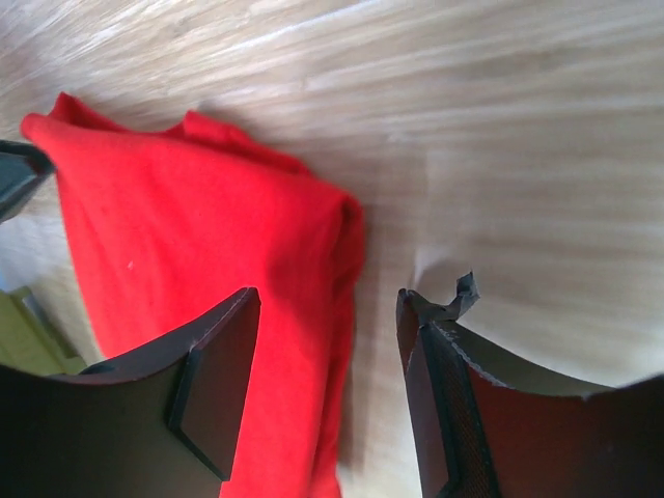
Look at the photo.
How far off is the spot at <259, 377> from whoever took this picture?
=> approx. 17.4 centimetres
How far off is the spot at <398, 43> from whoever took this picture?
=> approx. 12.2 centimetres
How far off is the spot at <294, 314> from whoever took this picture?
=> approx. 15.4 centimetres
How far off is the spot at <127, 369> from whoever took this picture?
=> approx. 7.0 centimetres
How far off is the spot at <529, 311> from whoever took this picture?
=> approx. 12.7 centimetres
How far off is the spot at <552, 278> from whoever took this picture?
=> approx. 11.9 centimetres
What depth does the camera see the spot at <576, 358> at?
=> approx. 12.3 centimetres
